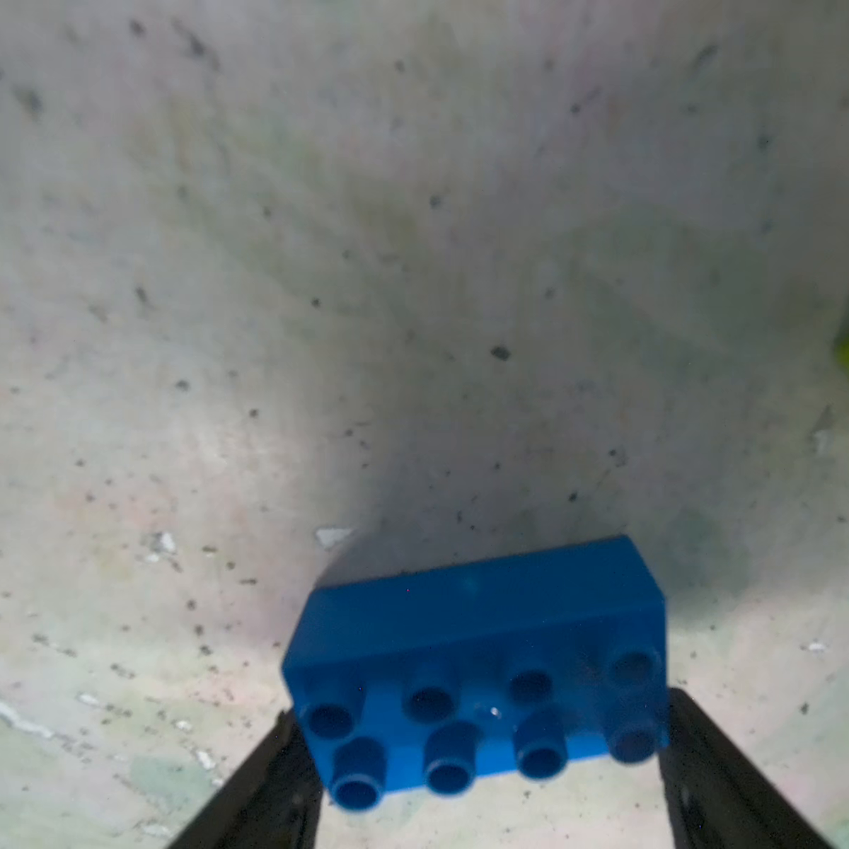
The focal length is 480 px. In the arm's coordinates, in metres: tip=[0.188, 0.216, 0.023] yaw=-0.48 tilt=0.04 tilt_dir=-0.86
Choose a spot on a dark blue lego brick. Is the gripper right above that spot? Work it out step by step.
Dark blue lego brick: at (489, 667)
Spot straight below the gripper: (483, 711)
Error right in the image ≈ 0.001 m
Error up in the image ≈ 0.021 m
Image right, in the arm's axes = (cos(yaw), sin(yaw)) = (cos(-0.48), sin(-0.48)) = (0.887, -0.462)
Image up, in the arm's axes = (-sin(yaw), cos(yaw)) = (0.462, 0.887)
Move = error right × image right + error up × image up = 0.001 × (0.887, -0.462) + 0.021 × (0.462, 0.887) = (0.011, 0.018) m
New position = tip + move = (0.188, 0.216) + (0.011, 0.018) = (0.199, 0.234) m
Length of the move = √(0.011² + 0.018²) = 0.021 m
Lined up (within 0.02 m)? 0.021 ≥ 0.02, so no
